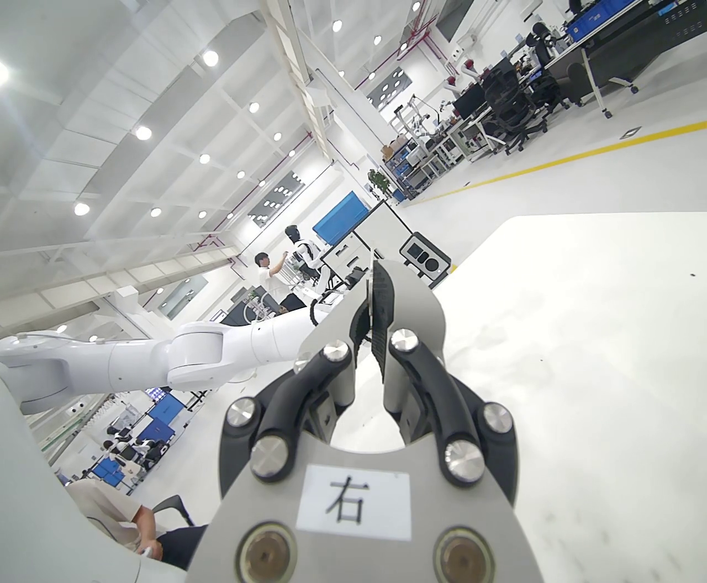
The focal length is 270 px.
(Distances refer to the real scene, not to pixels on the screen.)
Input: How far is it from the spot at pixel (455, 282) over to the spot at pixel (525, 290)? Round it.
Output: Approximately 0.19 meters
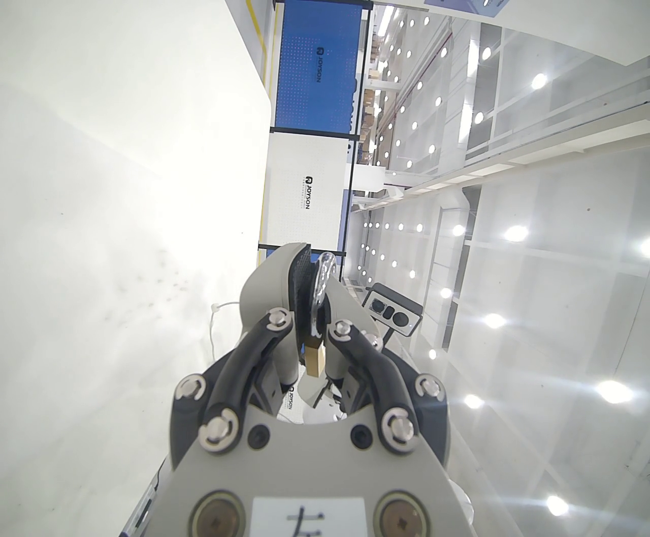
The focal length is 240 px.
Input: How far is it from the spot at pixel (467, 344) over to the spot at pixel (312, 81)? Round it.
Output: Approximately 7.56 meters
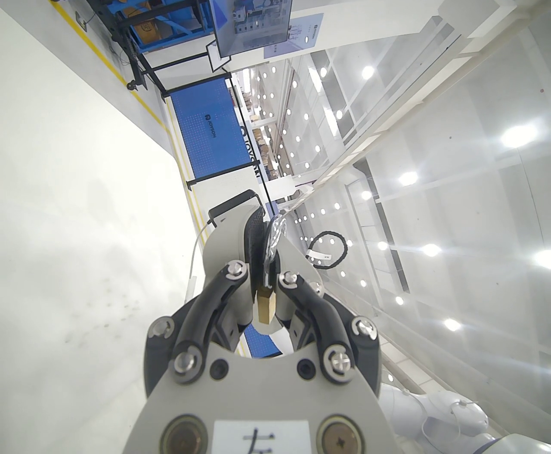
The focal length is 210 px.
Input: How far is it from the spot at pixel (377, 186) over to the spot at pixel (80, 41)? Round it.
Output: Approximately 8.53 meters
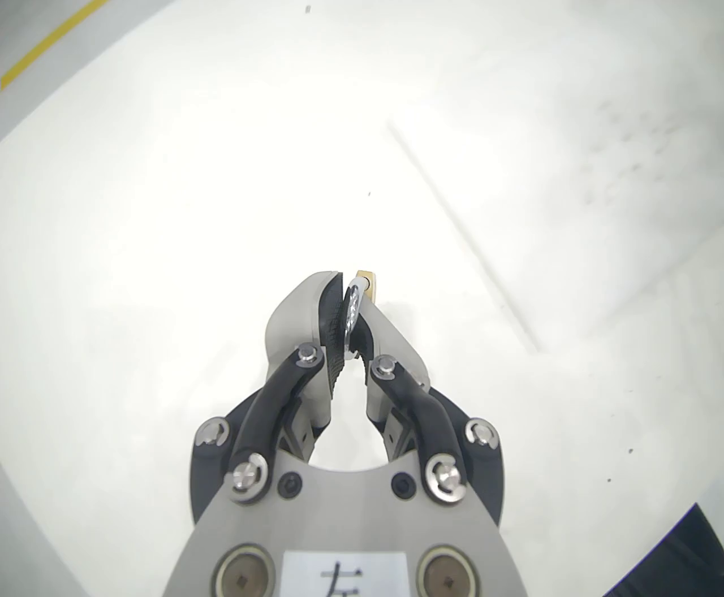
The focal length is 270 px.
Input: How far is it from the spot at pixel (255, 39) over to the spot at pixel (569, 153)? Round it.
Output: Approximately 0.26 meters
